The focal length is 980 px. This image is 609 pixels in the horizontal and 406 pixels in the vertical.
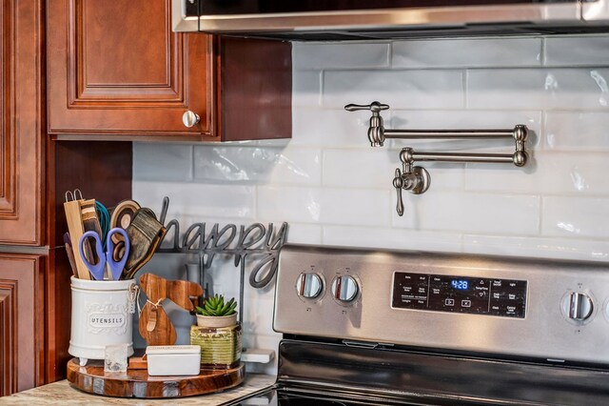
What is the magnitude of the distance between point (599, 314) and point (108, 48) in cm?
100

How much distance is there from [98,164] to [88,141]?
57 millimetres

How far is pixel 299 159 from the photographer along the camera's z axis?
200cm

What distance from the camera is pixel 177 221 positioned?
6.78ft

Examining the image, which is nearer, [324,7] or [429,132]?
[324,7]

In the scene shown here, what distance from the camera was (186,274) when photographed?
2086mm

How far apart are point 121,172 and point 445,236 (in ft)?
2.36

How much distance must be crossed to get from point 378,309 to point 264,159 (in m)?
0.41

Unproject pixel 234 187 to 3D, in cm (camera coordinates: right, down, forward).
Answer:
(-15, -3, 206)

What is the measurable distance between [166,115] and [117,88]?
120 millimetres

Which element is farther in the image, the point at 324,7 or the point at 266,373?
the point at 266,373

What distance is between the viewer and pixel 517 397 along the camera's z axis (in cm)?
175

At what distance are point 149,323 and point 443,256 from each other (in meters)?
0.58

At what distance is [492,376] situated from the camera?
177 cm

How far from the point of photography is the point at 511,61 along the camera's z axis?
1812 mm

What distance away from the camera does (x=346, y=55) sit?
1941 mm

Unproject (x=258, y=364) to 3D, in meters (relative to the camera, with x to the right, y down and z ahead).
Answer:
(-0.10, 0.33, 2.04)

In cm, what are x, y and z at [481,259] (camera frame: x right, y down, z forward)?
(32, 10, 180)

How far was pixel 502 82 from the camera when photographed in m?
1.82

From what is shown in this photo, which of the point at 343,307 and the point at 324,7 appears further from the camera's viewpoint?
the point at 343,307

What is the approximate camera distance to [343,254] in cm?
190
